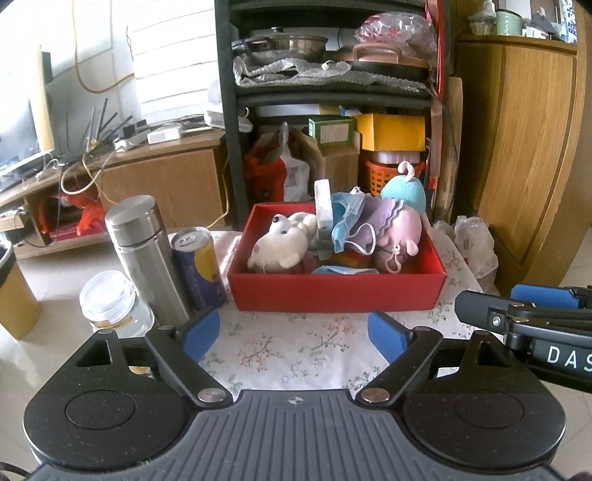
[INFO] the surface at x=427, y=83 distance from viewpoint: 56.9 centimeters
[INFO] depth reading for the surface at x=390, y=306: 35.3 centimeters
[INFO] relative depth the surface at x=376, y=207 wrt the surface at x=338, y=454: 35.0 centimeters
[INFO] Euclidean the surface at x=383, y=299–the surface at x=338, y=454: 32.2 centimeters
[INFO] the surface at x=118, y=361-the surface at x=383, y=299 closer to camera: the surface at x=118, y=361
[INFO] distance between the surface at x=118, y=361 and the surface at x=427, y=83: 79.6 centimeters
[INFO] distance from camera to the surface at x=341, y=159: 79.4 centimeters
